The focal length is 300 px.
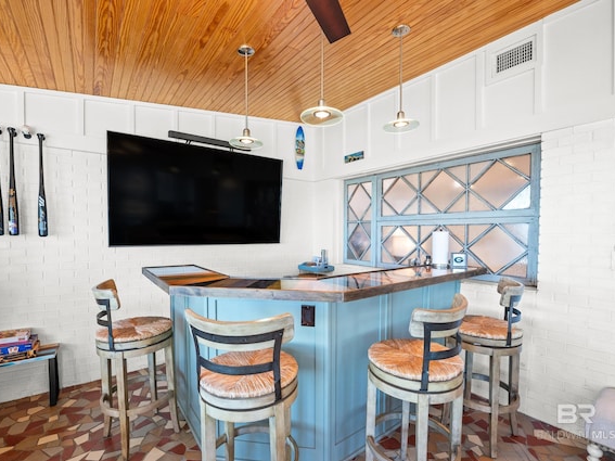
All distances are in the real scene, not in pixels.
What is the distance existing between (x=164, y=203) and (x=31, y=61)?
5.05ft

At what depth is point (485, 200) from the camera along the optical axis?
2907mm

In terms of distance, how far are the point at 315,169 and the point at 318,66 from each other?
1856 mm

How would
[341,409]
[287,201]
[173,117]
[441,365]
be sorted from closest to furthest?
[441,365] → [341,409] → [173,117] → [287,201]

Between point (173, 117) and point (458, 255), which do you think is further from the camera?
point (173, 117)

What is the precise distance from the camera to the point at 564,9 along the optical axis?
2263 mm

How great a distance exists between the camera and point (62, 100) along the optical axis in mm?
2919

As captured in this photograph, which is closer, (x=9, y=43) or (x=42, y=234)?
(x=9, y=43)

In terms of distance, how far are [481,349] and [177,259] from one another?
10.2ft

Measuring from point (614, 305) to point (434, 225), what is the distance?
148 cm

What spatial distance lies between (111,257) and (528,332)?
396 centimetres

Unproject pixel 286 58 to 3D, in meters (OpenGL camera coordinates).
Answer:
(-0.18, 1.48, -2.60)

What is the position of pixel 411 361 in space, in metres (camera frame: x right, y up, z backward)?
(0.54, -0.69, -1.60)

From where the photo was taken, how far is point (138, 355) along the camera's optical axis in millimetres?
1922

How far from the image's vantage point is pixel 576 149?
2277 mm

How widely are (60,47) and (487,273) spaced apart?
13.2 feet

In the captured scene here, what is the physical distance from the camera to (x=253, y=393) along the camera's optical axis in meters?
1.34

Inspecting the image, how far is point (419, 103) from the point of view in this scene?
3.17 metres

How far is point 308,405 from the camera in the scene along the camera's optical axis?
185cm

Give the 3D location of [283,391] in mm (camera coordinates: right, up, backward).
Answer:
(-115, -761, -1431)

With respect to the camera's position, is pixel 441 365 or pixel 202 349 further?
pixel 202 349

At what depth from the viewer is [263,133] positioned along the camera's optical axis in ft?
13.4

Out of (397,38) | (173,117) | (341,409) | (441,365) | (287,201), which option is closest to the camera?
(441,365)
